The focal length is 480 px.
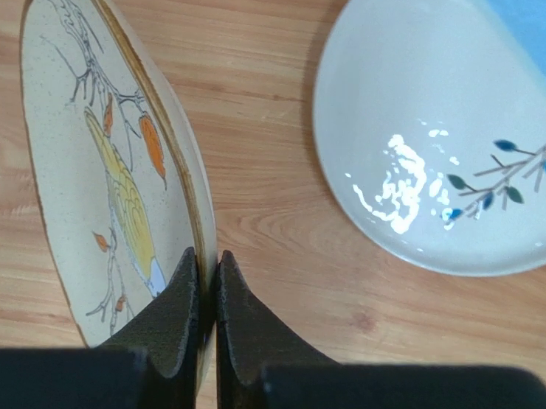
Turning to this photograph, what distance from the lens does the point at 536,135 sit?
0.32m

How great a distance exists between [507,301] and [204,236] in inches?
10.91

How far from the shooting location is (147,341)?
78 millimetres

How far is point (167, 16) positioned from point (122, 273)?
0.607ft

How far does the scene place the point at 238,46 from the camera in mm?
297

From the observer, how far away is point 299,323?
1.068 feet

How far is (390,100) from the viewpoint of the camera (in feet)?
1.00

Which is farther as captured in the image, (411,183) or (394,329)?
(394,329)

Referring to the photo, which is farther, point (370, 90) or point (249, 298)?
point (370, 90)

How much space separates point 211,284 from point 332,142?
0.20m

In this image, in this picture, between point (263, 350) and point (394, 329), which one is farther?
point (394, 329)

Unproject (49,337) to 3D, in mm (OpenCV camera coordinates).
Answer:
(-151, 91, 308)

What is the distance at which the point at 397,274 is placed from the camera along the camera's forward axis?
0.33 meters

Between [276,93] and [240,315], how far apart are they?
0.752ft

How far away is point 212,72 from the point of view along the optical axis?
0.30m

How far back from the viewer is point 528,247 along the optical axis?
326 mm

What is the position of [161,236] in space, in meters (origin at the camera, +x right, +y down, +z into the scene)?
(-0.035, 0.010, 0.147)
